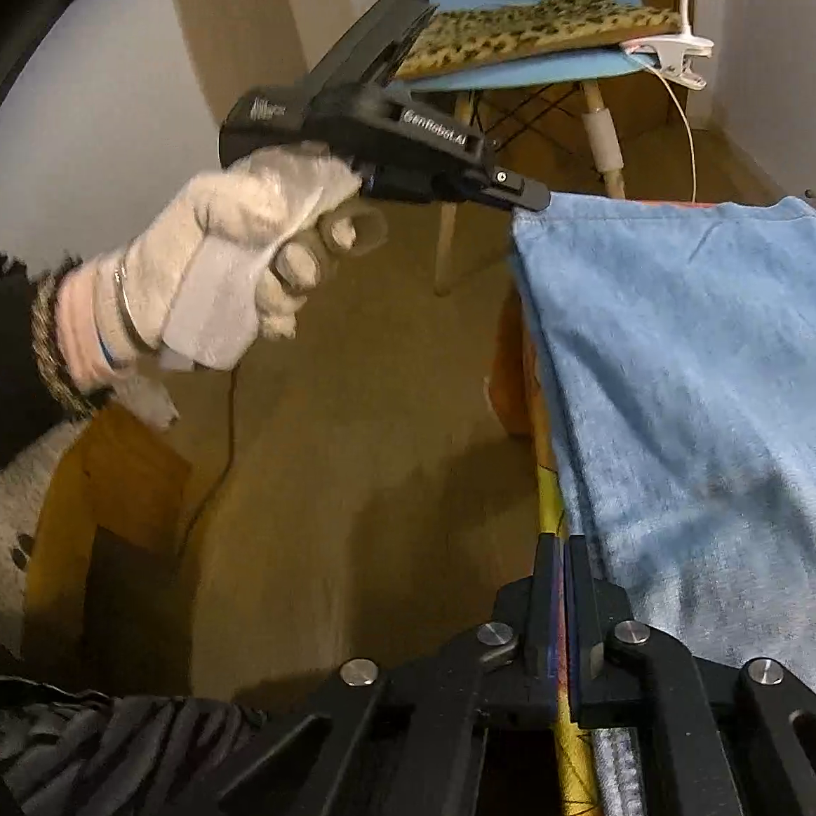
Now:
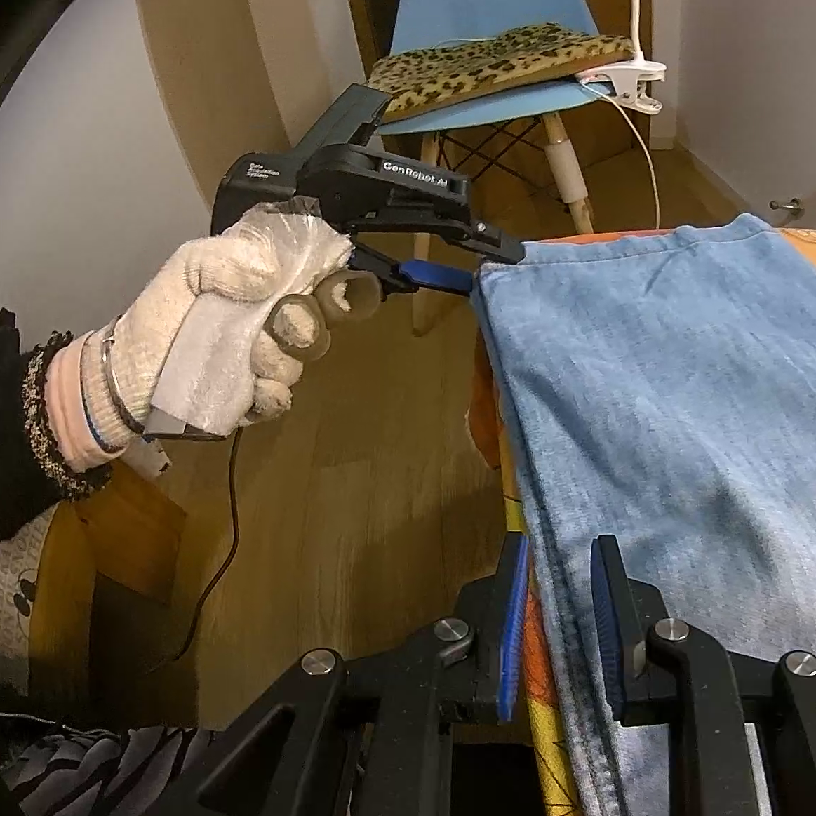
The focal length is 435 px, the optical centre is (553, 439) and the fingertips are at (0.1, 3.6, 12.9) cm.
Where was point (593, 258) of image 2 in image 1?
[634, 216]
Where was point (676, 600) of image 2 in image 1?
[721, 589]
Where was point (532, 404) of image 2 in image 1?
[574, 367]
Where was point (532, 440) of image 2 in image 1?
[573, 407]
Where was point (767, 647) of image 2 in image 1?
[809, 645]
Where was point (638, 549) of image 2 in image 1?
[682, 531]
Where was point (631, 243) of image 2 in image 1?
[673, 209]
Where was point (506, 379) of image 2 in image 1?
[546, 339]
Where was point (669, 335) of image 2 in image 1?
[717, 307]
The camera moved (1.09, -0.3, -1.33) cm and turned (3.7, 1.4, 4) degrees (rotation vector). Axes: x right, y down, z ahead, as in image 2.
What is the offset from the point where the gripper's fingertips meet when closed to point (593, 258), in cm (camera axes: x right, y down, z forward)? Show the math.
Match in image 1: (634, 216)
Lens distortion: too large to triangulate
Depth ≈ 24.3 cm
Right of the camera ≈ 2.4 cm
Down from the camera ≈ -10.8 cm
Offset = (right, down, depth) − fingertips = (2.4, -10.8, 24.3) − (0.1, 3.6, 12.9) = (2.3, -14.4, 11.4) cm
Is that point where the fingertips would close? no
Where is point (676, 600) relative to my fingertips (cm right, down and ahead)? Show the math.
Match in image 1: (721, 589)
Lens distortion: too large to triangulate
Depth ≈ 12.7 cm
Right of the camera ≈ 3.9 cm
Down from the camera ≈ 5.1 cm
Offset = (right, down, depth) − fingertips = (3.9, 5.1, 12.7) − (0.1, 3.6, 12.9) = (3.8, 1.5, -0.2) cm
Is that point where the fingertips would close? maybe
